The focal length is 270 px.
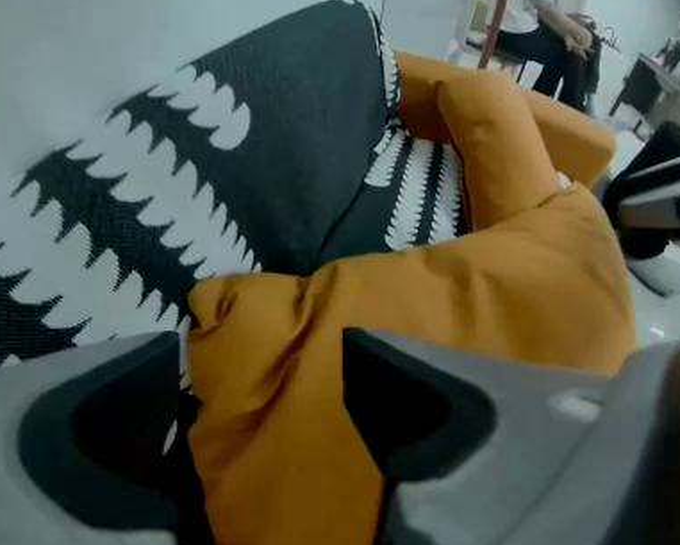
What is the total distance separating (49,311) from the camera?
0.084 m

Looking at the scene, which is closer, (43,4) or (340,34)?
(43,4)

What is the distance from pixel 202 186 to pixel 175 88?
7.6 cm

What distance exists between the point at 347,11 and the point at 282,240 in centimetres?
39.4

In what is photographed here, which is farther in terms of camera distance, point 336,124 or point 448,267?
point 336,124

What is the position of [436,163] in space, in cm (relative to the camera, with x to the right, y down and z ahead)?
(19.4, -20.0, 49.9)

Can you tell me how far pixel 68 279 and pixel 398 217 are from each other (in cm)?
43.2

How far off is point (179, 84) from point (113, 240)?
119mm

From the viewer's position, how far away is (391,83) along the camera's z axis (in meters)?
0.490

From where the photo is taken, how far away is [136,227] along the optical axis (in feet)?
0.392

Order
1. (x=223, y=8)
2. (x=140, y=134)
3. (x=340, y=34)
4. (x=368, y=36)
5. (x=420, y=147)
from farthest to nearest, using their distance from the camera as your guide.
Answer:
(x=420, y=147) → (x=368, y=36) → (x=340, y=34) → (x=223, y=8) → (x=140, y=134)

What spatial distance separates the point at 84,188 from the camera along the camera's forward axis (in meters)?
0.095

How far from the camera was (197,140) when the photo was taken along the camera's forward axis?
143mm

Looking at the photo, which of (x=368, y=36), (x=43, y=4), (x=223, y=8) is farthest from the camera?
(x=368, y=36)

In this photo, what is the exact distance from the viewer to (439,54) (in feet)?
2.673

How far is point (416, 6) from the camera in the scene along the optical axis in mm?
679

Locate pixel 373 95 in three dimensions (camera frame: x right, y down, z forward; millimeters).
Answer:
(77, -311, 429)

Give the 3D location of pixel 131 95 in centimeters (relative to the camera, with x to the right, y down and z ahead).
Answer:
(-13.0, -11.0, 11.2)

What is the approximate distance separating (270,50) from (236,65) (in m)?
0.052

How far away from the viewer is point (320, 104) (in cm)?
26.5

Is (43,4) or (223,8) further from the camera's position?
(223,8)

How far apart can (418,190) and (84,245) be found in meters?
0.481

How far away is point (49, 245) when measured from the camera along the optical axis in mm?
83
